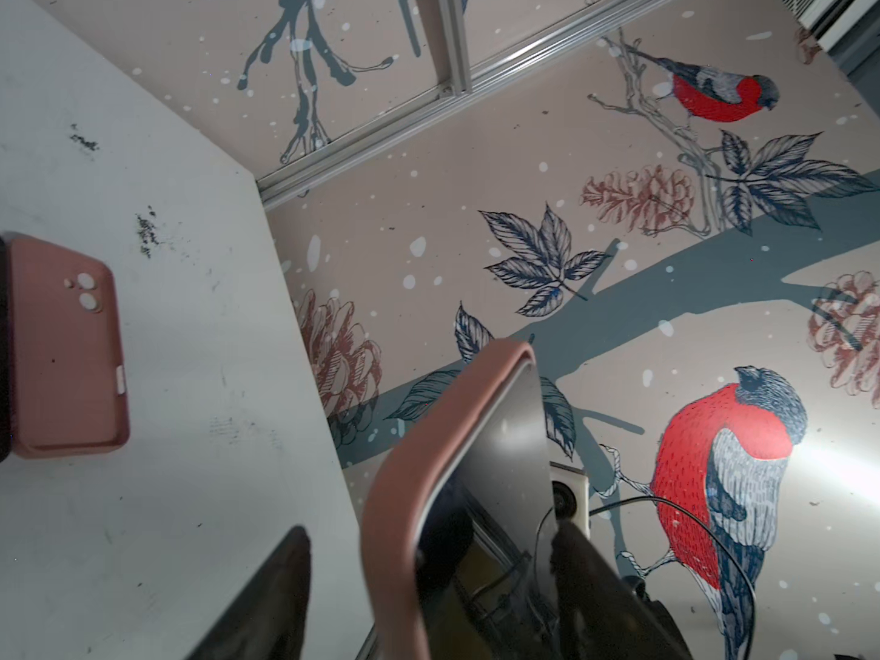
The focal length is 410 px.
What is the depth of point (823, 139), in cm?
61.3
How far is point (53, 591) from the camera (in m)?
0.240
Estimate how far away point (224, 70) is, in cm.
57.1
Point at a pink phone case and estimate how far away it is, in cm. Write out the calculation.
Pixel: (71, 416)
Edge pixels: (64, 248), (71, 454)
Apparent span = sqrt((71 - 64)^2 + (454 - 248)^2) = 206 px
Physical span: about 15.2 cm
Depth = focal length * physical span / apparent span = 410 * 15.2 / 206 = 30.3 cm
